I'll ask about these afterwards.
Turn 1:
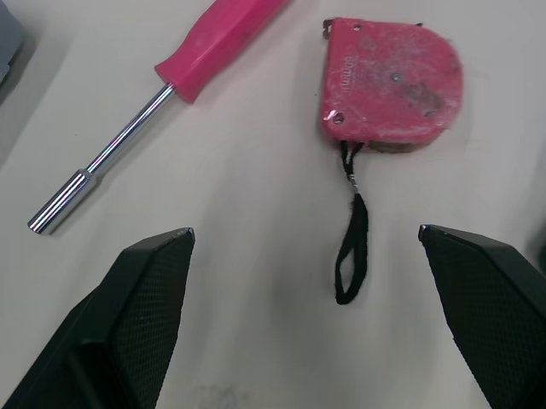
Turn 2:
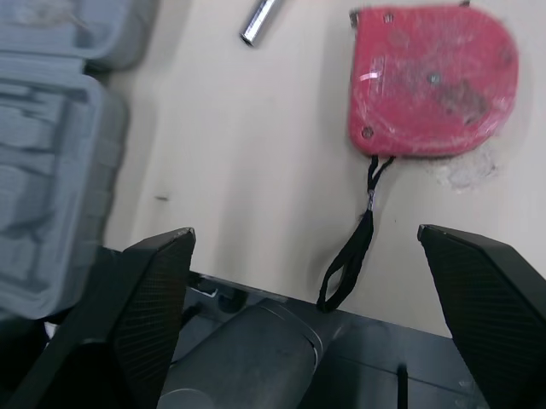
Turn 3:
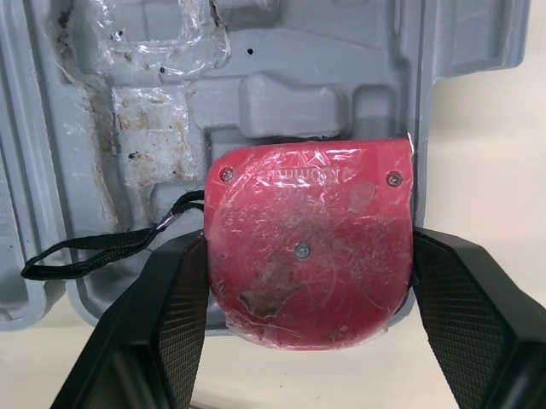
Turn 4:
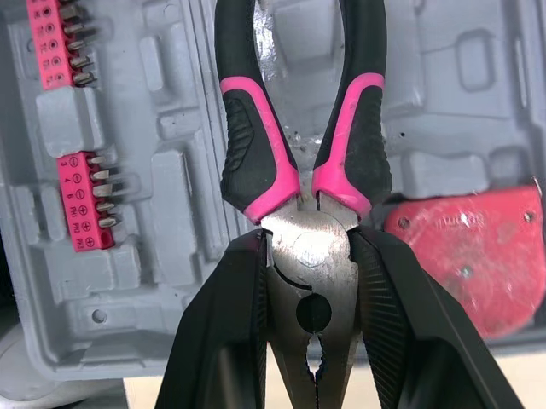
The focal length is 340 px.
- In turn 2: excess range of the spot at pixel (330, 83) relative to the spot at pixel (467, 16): 32 mm.
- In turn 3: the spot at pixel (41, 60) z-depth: 106 mm.
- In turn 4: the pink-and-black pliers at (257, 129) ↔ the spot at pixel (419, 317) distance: 57 mm.
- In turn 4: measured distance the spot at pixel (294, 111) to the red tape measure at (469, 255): 98 mm.
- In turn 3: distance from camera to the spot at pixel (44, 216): 114 mm.
